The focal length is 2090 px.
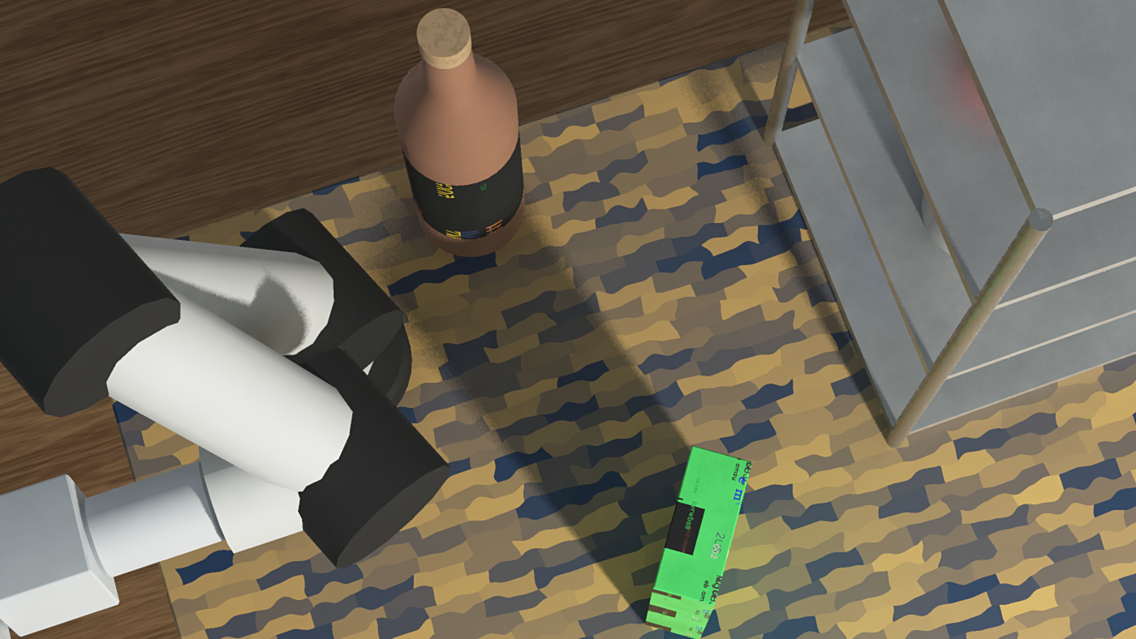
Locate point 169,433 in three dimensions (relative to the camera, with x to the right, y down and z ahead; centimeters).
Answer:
(-27.1, 7.8, 142.3)

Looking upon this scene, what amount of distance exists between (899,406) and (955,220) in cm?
31.1

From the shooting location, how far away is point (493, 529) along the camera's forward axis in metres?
1.404

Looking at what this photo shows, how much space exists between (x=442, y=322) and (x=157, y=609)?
0.792 meters

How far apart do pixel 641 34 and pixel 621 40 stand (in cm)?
2.3

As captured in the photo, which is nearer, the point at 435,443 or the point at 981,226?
the point at 981,226

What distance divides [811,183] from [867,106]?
15.6cm

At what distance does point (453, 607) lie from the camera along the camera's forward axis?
54.72 inches

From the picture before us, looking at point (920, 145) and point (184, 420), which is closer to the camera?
point (184, 420)

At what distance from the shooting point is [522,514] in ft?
4.615

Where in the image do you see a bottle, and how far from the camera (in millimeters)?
(460, 140), 1260 millimeters

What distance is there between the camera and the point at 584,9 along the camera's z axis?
2.277 metres

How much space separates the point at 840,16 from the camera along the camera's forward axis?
227.3 cm

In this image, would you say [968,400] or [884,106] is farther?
[968,400]

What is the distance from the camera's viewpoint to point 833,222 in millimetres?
1451

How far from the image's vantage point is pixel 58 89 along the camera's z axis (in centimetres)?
225.6

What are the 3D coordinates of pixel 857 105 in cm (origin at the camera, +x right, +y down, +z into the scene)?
(18.1, -13.4, 130.9)

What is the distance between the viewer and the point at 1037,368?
4.665 feet
